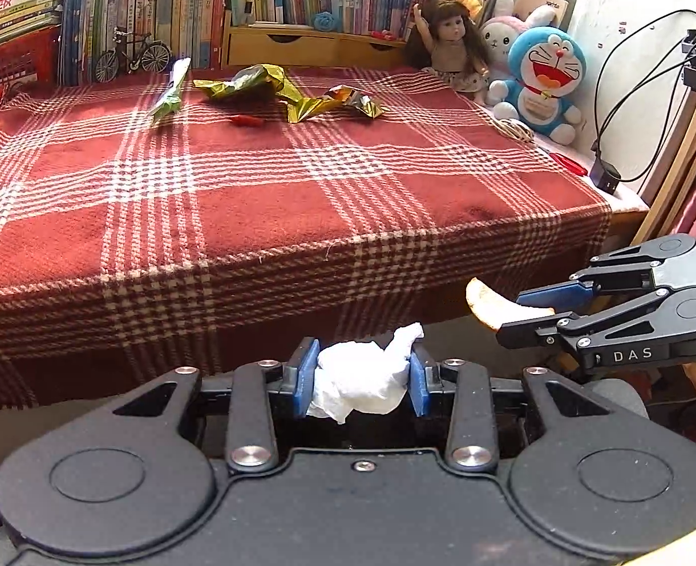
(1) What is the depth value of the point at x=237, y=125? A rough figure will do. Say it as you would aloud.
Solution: Four hundred thirty-three millimetres.
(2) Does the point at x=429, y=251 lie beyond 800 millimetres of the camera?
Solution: No.
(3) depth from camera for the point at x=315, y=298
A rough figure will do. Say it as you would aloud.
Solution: Three hundred thirty-two millimetres.
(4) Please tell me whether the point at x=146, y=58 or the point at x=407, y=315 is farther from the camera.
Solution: The point at x=146, y=58.
